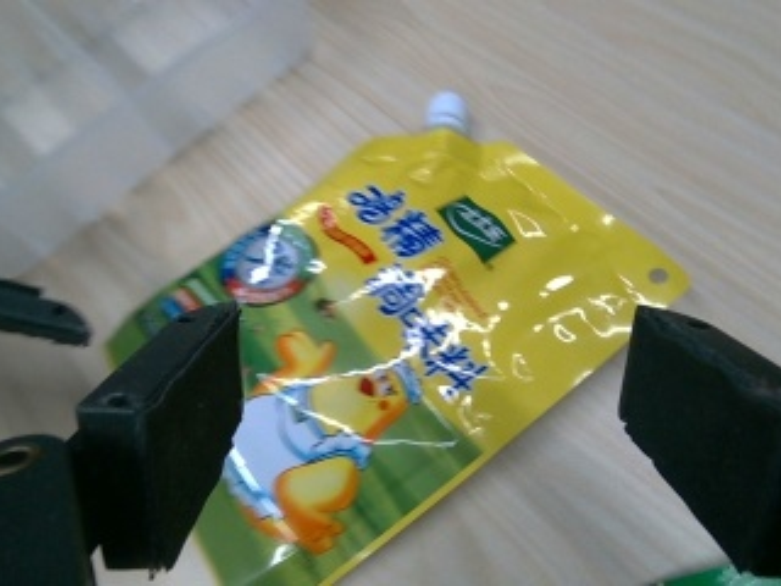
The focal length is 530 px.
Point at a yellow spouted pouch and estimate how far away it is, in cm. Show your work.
Position in the image: (440, 286)
Edge pixels: (289, 211), (479, 465)
Size in pixels = √((479 - 289)² + (465 - 211)²) = 317 px
Physical size ≈ 13.2 cm
Distance = focal length × physical size / size in pixels = 530 × 13.2 / 317 = 22.1 cm
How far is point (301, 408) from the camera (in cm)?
19.3
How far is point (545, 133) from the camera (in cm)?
25.9
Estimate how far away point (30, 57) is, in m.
0.313
